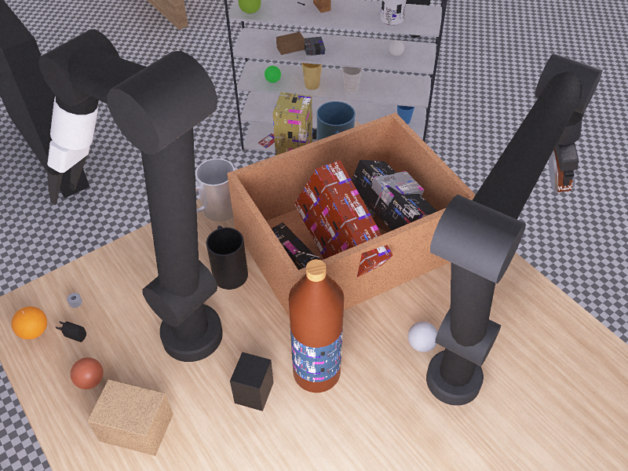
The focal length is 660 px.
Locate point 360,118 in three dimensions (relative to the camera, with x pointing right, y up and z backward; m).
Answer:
(0.193, 0.482, -2.736)

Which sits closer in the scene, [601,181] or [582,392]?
[582,392]

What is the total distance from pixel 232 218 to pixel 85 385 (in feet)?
1.585

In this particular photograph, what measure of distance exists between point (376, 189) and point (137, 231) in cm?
53.1

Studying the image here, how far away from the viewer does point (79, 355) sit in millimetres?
1247

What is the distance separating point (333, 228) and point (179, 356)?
37.4cm

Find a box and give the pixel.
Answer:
(131, 417)

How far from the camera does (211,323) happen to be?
1.251m

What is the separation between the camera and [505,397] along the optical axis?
3.887ft

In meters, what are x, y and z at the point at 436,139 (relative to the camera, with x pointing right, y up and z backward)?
(0.535, 0.421, -2.896)

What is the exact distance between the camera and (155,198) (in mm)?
898

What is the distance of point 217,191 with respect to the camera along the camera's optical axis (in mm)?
1398

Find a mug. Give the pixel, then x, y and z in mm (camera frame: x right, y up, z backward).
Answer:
(214, 194), at (-211, 87, -1403)

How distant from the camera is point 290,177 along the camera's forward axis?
1403 mm

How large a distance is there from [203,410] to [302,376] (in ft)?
0.612

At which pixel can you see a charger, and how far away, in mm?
(73, 331), 1243 mm

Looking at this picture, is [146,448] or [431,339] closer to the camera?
[146,448]

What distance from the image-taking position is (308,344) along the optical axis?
1.072 meters

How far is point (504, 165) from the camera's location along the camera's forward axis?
830 mm

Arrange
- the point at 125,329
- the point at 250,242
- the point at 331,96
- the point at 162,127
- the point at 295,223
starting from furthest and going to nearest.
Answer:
1. the point at 331,96
2. the point at 295,223
3. the point at 250,242
4. the point at 125,329
5. the point at 162,127
